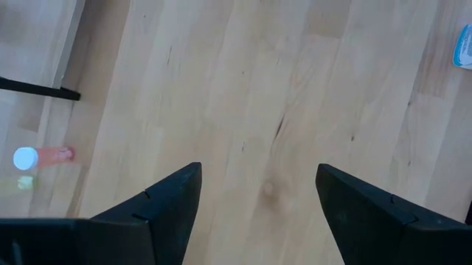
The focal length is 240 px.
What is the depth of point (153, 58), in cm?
32.2
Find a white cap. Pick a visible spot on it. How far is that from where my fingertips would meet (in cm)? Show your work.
Where the fingertips would meet: pixel (260, 176), depth ≈ 11.0 cm
White cap: pixel (25, 157), depth ≈ 28.0 cm
Ahead = object depth - fingertip depth = 28.0 - 11.0 = 17.0 cm
Right of the fingertips ≈ -26.2 cm
Down from the fingertips ≈ 0.8 cm
Straight-line distance = sqrt(ahead^2 + right^2 + down^2) = sqrt(17.0^2 + (-26.2)^2 + 0.8^2) = 31.2 cm
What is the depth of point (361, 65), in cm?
28.5
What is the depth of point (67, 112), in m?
0.339
